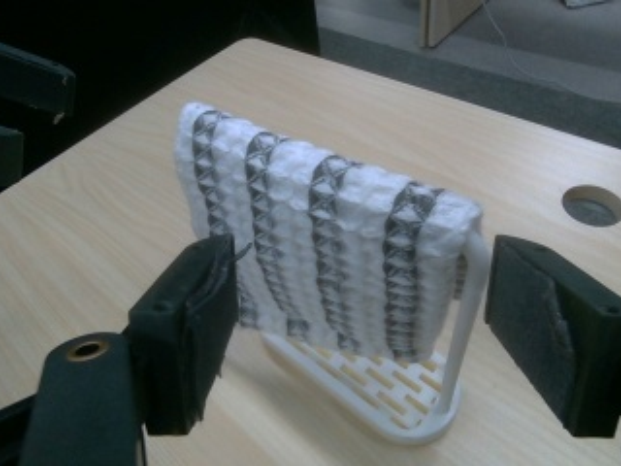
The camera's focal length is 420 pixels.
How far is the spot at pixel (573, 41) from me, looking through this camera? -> 159.7 cm
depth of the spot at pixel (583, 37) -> 160.5 cm
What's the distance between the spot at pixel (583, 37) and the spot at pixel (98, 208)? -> 187.8 cm
